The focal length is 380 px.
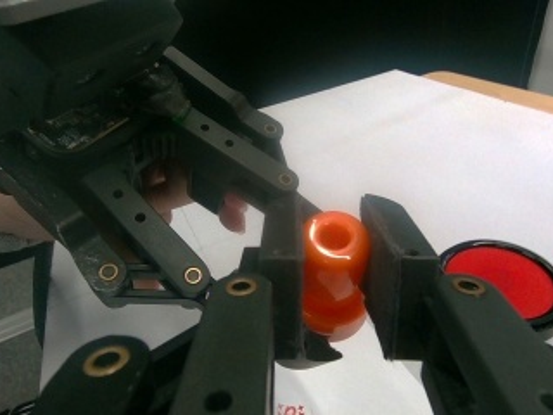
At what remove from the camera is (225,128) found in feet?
0.434

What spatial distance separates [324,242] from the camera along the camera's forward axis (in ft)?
0.273

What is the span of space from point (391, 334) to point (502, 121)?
15.71 inches

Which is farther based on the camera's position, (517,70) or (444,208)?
(517,70)

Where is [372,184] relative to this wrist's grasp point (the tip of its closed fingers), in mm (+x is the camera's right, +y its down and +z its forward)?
(68, -27, 211)

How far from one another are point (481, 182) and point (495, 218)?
50 mm

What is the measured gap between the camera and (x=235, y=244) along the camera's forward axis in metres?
0.283

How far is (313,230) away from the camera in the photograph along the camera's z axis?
0.083 meters

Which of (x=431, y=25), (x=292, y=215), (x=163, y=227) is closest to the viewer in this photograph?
(x=292, y=215)

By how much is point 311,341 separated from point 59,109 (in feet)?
0.303

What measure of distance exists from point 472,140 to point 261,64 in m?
0.543

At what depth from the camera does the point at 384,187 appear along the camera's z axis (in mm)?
315

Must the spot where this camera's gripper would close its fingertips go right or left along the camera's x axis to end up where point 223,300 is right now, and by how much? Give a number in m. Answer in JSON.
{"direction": "left", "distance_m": 0.024}

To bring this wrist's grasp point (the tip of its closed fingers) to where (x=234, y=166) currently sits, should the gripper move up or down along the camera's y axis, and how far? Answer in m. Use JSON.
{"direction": "up", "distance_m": 0.020}

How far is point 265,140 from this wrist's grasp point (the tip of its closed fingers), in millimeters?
46

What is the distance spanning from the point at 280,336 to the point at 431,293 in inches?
1.15

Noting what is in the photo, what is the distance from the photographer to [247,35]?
2.503 ft

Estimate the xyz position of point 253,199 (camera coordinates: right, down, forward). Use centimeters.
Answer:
(-0.8, -0.3, 13.7)

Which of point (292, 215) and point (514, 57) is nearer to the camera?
point (292, 215)

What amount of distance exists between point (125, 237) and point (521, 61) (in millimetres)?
1642

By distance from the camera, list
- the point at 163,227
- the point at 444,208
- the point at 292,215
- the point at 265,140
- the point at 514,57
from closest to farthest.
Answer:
the point at 292,215, the point at 163,227, the point at 265,140, the point at 444,208, the point at 514,57

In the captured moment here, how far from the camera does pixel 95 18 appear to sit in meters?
0.088

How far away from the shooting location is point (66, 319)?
0.247 meters

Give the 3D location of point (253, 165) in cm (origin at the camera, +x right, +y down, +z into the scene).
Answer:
(-0.8, -1.4, 12.8)

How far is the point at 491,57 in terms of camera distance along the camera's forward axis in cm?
123.3

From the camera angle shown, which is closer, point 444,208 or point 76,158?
point 76,158

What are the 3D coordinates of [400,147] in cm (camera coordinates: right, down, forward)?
(12.3, -5.9, 36.8)
